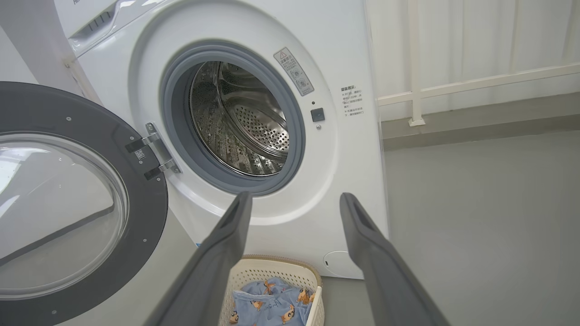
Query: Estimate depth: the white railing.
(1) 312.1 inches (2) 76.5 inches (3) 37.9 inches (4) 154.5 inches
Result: 3
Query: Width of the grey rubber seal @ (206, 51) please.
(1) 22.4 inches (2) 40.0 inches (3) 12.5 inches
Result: 3
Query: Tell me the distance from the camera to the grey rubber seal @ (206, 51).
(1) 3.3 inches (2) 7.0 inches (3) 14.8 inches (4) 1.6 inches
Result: 3
